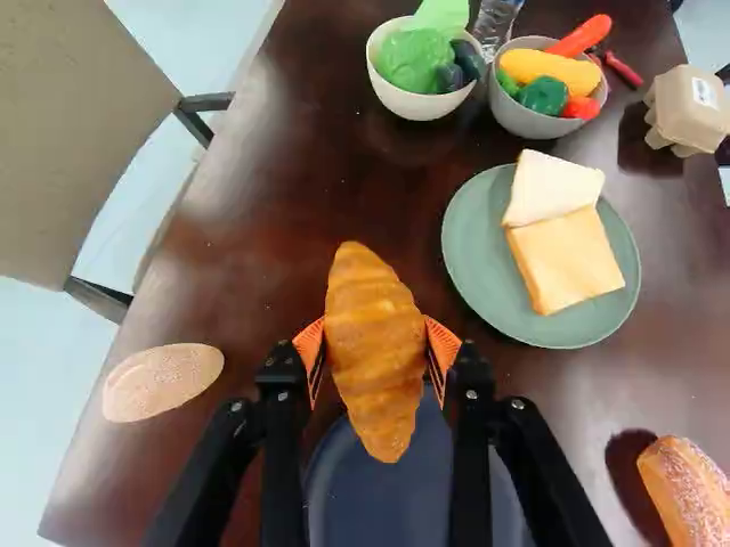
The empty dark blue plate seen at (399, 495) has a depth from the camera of 276 mm.
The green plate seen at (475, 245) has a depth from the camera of 359 mm.
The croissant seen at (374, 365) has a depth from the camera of 155 mm.
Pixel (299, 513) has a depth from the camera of 83 mm.
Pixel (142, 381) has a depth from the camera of 249 mm.
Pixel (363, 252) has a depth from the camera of 190 mm.
